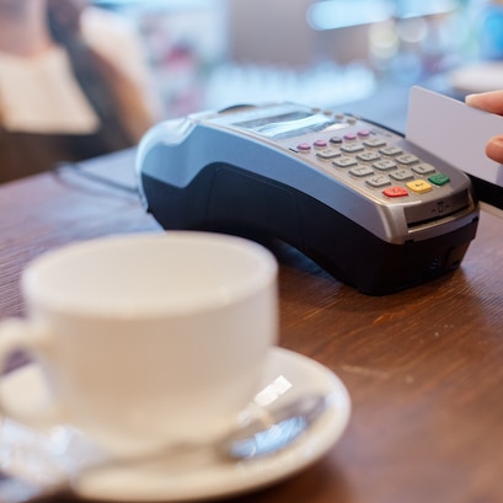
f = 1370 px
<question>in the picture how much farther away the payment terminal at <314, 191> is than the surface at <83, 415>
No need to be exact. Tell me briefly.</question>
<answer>Looks like 183 mm.</answer>
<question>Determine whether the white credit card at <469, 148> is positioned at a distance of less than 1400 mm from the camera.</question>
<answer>yes</answer>
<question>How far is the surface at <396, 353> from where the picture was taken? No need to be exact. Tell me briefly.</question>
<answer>About 672 mm.</answer>
